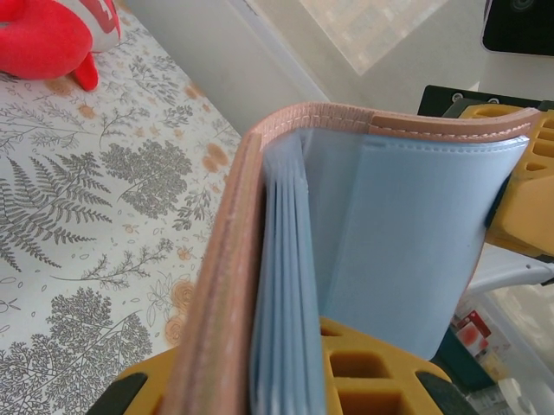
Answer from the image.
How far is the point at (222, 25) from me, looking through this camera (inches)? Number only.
26.8
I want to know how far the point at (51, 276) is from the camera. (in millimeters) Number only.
270
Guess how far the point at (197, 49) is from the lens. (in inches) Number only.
27.9
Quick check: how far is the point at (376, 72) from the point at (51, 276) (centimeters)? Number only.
62.8
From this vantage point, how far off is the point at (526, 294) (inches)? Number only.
32.4
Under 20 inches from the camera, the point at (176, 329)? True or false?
true
